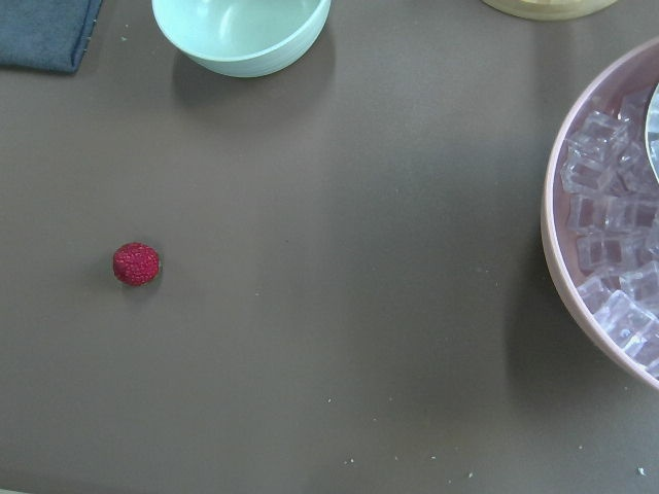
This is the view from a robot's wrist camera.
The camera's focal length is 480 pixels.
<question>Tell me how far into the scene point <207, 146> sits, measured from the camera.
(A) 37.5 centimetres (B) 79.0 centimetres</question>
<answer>A</answer>
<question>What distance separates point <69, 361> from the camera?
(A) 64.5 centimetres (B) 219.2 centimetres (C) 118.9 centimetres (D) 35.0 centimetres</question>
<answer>D</answer>
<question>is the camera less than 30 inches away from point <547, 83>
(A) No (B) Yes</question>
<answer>B</answer>
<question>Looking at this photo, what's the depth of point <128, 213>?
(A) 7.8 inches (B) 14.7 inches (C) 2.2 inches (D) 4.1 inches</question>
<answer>B</answer>
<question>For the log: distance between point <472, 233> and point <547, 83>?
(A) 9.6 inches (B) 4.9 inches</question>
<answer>B</answer>
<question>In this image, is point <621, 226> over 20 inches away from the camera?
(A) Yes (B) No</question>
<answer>B</answer>
